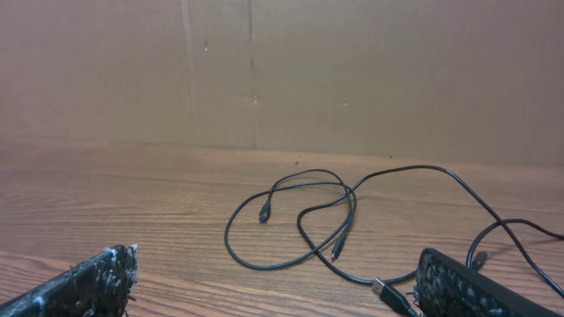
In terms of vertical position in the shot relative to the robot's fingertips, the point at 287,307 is further down.
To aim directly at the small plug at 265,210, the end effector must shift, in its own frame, down.
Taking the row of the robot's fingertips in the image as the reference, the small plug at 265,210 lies above it.
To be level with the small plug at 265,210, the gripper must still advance 28.4cm.
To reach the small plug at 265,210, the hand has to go left.
